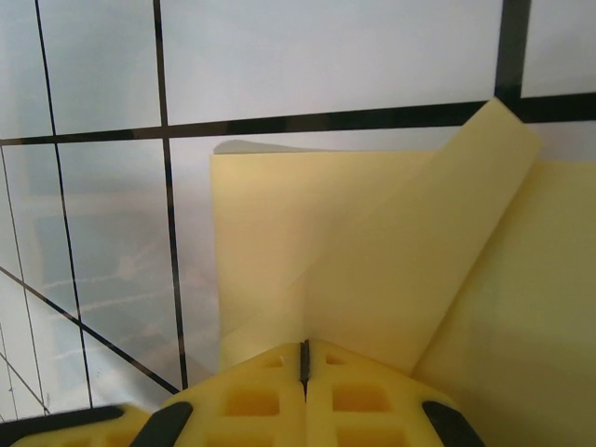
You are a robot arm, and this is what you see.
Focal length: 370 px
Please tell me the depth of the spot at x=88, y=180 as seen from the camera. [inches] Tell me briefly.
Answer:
Somewhere near 6.5 in.
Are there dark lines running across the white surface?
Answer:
Yes, a grid of them
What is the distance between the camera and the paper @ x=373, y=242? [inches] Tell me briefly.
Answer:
It's about 3.0 in away.
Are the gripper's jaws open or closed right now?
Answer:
Closed
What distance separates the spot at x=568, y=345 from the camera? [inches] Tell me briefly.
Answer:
2.3 in or so.
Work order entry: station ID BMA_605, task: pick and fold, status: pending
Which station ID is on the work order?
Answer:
The station ID is BMA_605.
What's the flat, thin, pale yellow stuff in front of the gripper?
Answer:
Sheets of paper
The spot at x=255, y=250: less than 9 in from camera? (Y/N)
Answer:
Y
